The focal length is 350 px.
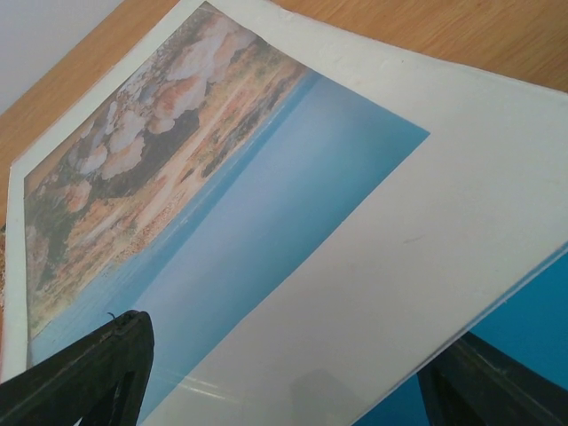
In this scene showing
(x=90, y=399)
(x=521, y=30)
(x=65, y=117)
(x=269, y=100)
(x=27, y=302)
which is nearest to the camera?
(x=90, y=399)

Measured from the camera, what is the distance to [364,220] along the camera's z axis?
163mm

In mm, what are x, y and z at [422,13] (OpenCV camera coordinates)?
(85, -118, 206)

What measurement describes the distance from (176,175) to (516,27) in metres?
0.215

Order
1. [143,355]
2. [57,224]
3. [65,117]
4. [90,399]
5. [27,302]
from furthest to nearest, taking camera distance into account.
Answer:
[65,117] → [57,224] → [27,302] → [143,355] → [90,399]

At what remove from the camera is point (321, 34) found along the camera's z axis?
234 millimetres

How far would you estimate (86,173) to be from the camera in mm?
299

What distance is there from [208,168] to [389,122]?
117 millimetres

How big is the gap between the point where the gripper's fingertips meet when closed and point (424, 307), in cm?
6.4

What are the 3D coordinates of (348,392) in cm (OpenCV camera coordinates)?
(2.6, 7.1, 13.4)

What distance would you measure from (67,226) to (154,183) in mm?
92

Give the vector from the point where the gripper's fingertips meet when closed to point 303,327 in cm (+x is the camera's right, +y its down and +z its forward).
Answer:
(1.0, 1.9, 5.9)

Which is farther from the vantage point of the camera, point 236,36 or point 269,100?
point 236,36

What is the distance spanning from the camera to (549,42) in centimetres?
16.3

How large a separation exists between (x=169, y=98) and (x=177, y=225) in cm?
12.7

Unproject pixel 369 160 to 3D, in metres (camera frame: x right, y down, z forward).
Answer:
(0.045, -0.026, 0.177)

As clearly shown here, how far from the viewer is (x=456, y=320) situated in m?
0.122

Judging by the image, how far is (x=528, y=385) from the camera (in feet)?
0.188

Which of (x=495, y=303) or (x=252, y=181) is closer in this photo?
(x=495, y=303)

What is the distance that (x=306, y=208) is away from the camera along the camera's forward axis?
18.2 centimetres

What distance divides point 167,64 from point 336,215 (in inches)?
9.37

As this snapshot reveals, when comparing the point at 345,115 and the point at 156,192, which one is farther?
the point at 156,192

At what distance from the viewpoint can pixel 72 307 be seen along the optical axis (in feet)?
0.765

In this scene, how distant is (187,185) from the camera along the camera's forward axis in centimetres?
23.3

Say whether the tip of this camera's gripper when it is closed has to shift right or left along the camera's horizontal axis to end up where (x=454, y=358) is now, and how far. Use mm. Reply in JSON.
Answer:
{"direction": "right", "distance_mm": 36}

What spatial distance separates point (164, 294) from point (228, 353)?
57 mm

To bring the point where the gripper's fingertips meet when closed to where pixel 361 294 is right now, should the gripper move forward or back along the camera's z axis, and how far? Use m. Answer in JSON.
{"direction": "forward", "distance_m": 0.052}
